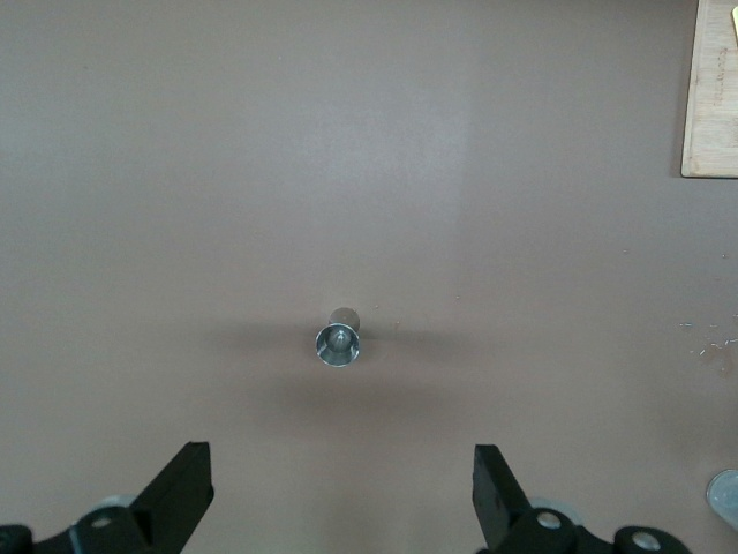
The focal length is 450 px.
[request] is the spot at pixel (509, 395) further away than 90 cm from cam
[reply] No.
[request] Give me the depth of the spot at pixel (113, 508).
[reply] 10.6 cm.
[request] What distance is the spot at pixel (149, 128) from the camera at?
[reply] 55.6 cm.
